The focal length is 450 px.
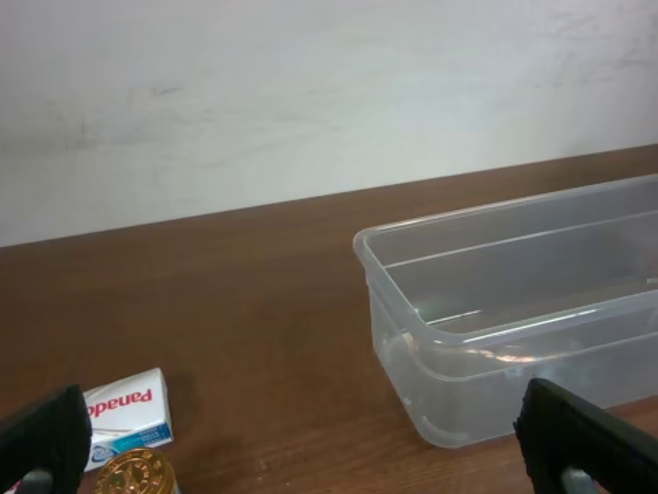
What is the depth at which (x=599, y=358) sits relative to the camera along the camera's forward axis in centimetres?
25.5

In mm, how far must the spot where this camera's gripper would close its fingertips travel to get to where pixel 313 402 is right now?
234

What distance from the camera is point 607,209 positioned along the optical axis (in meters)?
0.374

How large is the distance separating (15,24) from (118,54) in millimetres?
106

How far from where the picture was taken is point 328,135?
606 millimetres

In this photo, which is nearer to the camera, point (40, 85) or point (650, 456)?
point (650, 456)

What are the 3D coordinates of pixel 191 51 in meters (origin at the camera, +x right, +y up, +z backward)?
(-0.163, 0.231, -0.518)

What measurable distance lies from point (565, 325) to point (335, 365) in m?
0.173

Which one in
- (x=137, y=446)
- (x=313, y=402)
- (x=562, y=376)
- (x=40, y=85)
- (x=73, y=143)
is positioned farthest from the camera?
(x=73, y=143)

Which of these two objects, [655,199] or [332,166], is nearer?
[655,199]

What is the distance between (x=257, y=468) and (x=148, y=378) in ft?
0.324

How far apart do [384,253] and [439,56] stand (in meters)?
0.388

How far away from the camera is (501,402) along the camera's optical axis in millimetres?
254

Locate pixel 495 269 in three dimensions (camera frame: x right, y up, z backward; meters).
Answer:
(0.133, -0.018, -0.364)

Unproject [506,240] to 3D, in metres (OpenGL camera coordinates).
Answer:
(0.138, 0.005, -0.354)

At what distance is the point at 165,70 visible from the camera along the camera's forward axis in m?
0.520

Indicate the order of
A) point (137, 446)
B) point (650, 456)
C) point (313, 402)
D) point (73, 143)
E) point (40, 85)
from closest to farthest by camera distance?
point (650, 456) < point (137, 446) < point (313, 402) < point (40, 85) < point (73, 143)

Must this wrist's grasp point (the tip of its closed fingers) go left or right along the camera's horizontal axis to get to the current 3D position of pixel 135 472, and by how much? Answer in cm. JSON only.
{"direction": "left", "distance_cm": 9.1}

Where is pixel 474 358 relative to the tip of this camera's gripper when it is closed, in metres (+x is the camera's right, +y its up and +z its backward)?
(0.080, -0.023, -0.137)

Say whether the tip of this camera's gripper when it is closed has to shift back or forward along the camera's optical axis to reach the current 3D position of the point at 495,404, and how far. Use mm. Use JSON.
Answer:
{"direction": "forward", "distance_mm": 159}

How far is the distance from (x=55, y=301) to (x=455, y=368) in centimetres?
41.0

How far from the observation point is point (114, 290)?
1.506 ft

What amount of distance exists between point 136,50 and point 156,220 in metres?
0.215

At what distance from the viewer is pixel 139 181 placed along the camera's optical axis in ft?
1.876

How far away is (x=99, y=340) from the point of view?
0.388 m

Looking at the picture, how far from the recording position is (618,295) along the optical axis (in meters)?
0.401

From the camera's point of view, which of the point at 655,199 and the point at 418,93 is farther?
the point at 418,93
